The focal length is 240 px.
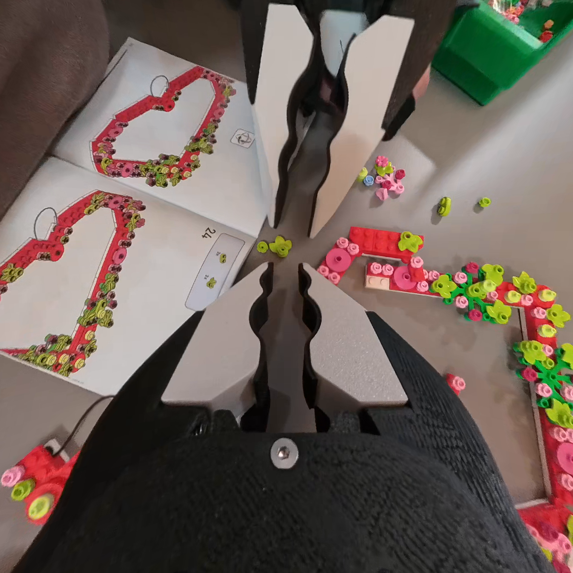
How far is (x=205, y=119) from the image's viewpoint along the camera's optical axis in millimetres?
191

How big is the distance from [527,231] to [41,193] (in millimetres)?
354

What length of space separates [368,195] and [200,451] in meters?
0.190

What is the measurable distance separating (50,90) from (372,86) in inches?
7.60

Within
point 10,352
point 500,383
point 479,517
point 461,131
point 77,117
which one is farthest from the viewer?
point 461,131

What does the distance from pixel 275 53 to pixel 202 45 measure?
151 millimetres

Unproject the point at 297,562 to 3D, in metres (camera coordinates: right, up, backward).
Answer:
(0.002, -0.043, -0.038)

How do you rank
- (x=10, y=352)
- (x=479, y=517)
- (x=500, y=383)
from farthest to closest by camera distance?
1. (x=500, y=383)
2. (x=10, y=352)
3. (x=479, y=517)

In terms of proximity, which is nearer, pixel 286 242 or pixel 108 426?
pixel 108 426

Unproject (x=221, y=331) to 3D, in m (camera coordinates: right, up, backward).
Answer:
(-0.023, -0.016, -0.086)

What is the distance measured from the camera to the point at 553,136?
0.220 meters

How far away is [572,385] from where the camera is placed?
15.3cm

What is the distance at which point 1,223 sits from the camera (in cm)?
15.3

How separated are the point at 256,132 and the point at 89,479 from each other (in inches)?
6.00

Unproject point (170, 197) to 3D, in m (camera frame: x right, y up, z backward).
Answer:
(-0.081, 0.063, -0.169)

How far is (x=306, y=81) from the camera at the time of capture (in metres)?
0.124

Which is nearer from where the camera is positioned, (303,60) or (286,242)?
(303,60)

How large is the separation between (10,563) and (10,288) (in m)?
0.138

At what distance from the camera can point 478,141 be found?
211mm

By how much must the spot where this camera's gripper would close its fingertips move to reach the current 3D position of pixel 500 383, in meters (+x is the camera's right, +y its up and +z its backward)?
(0.140, -0.077, -0.004)

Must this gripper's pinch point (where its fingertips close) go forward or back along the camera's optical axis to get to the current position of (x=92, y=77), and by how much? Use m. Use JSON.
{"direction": "forward", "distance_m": 0.021}

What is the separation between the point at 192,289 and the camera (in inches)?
5.81

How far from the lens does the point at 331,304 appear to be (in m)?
0.099

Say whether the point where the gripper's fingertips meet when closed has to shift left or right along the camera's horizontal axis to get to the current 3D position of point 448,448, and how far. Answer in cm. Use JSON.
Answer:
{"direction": "right", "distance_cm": 3.7}

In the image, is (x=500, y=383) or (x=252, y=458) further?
(x=500, y=383)

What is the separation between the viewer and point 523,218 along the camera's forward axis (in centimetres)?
19.3

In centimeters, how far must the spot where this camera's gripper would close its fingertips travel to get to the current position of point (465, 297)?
11.7
